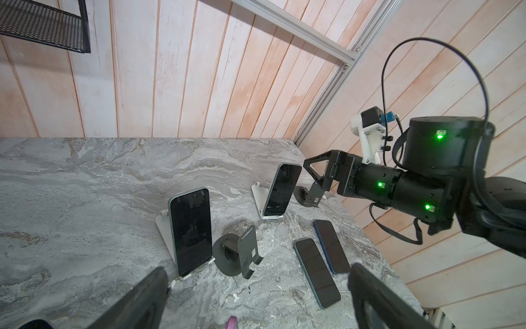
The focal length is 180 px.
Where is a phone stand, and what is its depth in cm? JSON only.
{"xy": [233, 261], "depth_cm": 39.7}
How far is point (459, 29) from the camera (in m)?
0.49
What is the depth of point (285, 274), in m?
0.43
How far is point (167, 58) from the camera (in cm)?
42.0
